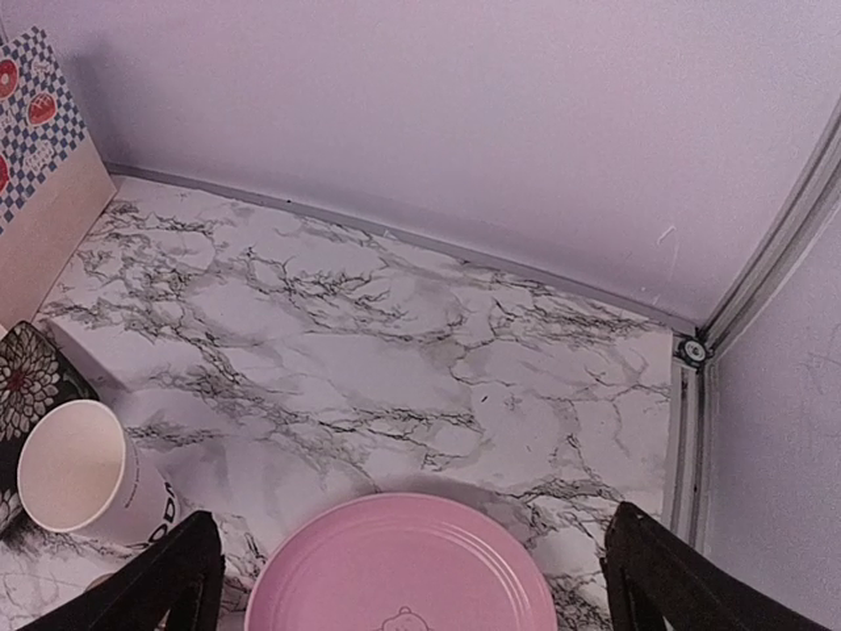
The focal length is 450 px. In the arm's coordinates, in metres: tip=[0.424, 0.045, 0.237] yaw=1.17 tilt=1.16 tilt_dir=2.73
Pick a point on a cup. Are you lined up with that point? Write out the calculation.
Cup: pixel (86, 483)
Where the gripper would land, going straight down: (399, 605)
Offset right in the picture: about -0.226 m
Offset up in the picture: about 0.051 m
Picture right, in the arm's axes = (cos(yaw), sin(yaw)) = (cos(1.17), sin(1.17)) = (0.390, 0.921)
Picture up, in the arm's axes = (-sin(yaw), cos(yaw)) = (-0.921, 0.390)
Move = offset right * picture right + offset up * picture up = -0.226 * (0.390, 0.921) + 0.051 * (-0.921, 0.390) = (-0.135, -0.188) m
New position = tip + move = (0.424, 0.045) + (-0.135, -0.188) = (0.289, -0.143) m
Distance to move = sqrt((-0.135)^2 + (-0.188)^2) = 0.231 m
Lined up (within 0.02 m)? 0.231 >= 0.02, so no
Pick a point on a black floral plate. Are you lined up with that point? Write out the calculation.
Black floral plate: pixel (40, 380)
Where the gripper would land, going straight down: (399, 605)
Offset right in the picture: about -0.363 m
Offset up in the picture: about 0.155 m
Picture right, in the arm's axes = (cos(yaw), sin(yaw)) = (cos(1.17), sin(1.17)) = (0.390, 0.921)
Picture up, in the arm's axes = (-sin(yaw), cos(yaw)) = (-0.921, 0.390)
Move = offset right * picture right + offset up * picture up = -0.363 * (0.390, 0.921) + 0.155 * (-0.921, 0.390) = (-0.284, -0.274) m
New position = tip + move = (0.424, 0.045) + (-0.284, -0.274) = (0.140, -0.229) m
Distance to move = sqrt((-0.284)^2 + (-0.274)^2) = 0.395 m
Lined up (within 0.02 m)? 0.395 >= 0.02, so no
